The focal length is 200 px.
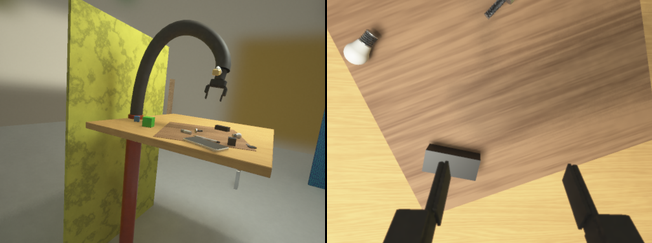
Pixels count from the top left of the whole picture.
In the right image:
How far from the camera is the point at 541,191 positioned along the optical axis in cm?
29.5

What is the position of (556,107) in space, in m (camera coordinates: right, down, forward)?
(0.087, -0.019, 0.262)

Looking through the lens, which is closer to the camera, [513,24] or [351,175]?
[513,24]

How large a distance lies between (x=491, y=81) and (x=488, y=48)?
0.038m

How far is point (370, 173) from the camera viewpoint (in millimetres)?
272

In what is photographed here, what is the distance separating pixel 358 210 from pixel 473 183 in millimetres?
168

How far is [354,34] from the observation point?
227mm

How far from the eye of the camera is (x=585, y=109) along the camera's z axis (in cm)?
26.5

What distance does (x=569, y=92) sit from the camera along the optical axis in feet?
0.847

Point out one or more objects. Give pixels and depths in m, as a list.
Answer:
- bolt (498, 5): 0.217 m
- block (457, 158): 0.249 m
- bulb (360, 48): 0.212 m

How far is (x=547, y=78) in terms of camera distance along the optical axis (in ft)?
0.827

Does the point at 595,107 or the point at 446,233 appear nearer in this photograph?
the point at 595,107

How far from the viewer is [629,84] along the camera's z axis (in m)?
0.260

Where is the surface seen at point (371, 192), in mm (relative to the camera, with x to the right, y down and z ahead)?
(-164, 99, 280)

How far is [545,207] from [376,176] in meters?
0.247

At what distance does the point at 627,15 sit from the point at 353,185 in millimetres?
411

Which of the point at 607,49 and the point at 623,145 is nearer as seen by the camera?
the point at 607,49

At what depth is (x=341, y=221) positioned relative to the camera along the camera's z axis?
28.8cm
